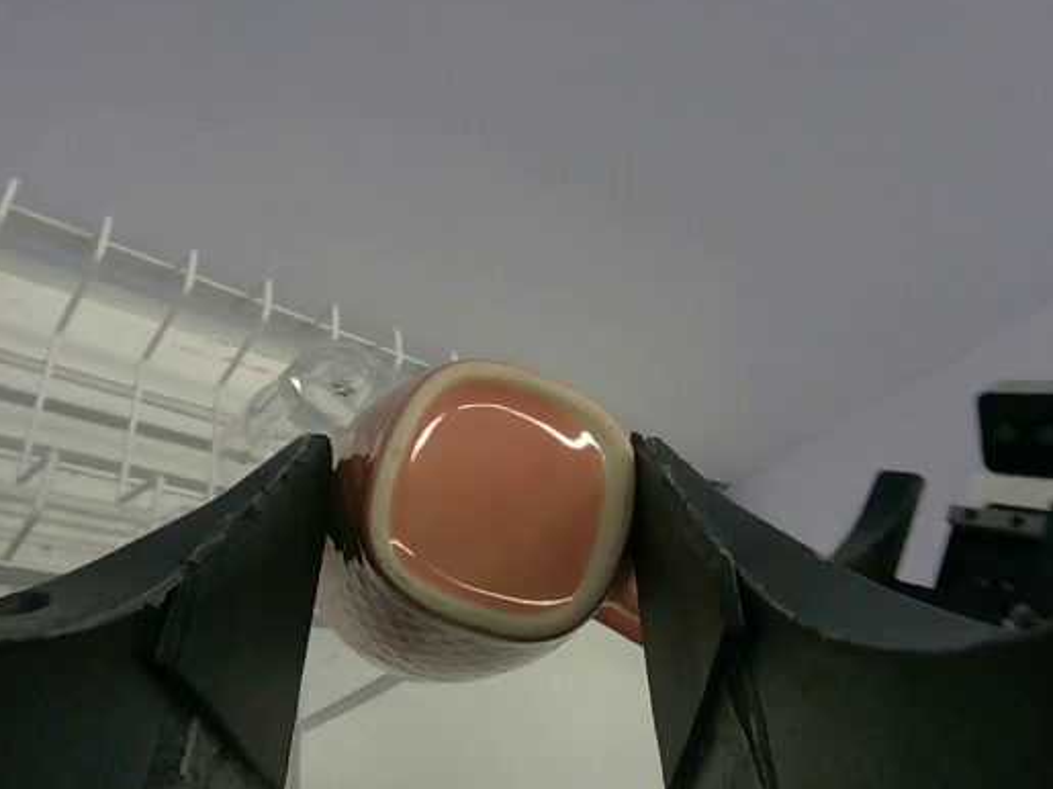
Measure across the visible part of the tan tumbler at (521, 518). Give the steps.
True span ~ 4.9 cm
Edges: (336, 523), (630, 516)
Apparent span = sqrt((630 - 336)**2 + (523 - 516)**2) = 294 px
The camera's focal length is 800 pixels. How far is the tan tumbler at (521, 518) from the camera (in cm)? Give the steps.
Depth = focal length * true span / apparent span = 800 * 4.9 / 294 = 13.3 cm
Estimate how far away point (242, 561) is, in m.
0.097
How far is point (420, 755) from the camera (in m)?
0.592
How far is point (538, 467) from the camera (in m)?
0.134
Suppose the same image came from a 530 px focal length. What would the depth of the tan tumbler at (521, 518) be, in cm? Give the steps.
Depth = focal length * true span / apparent span = 530 * 4.9 / 294 = 8.8 cm
